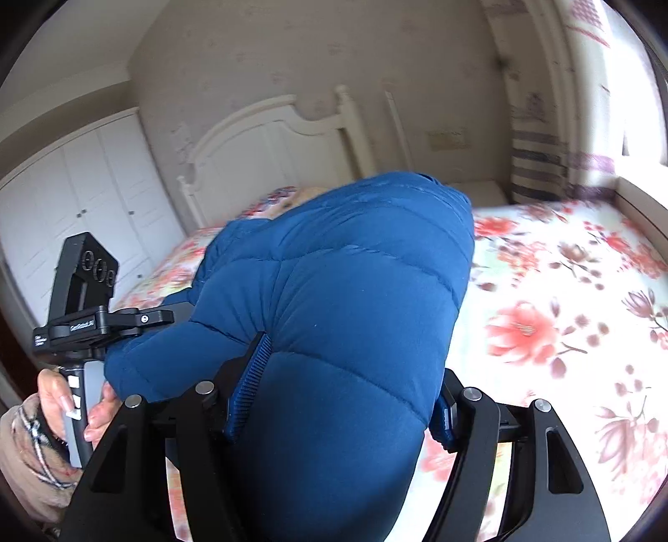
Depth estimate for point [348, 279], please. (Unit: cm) about 9.8 cm
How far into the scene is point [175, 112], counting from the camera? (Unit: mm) about 1332 mm
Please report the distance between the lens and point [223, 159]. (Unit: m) about 1.378 m
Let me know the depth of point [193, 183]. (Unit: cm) about 162.7 cm
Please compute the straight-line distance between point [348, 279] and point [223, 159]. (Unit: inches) about 64.8 in
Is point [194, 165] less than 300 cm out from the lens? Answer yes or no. yes
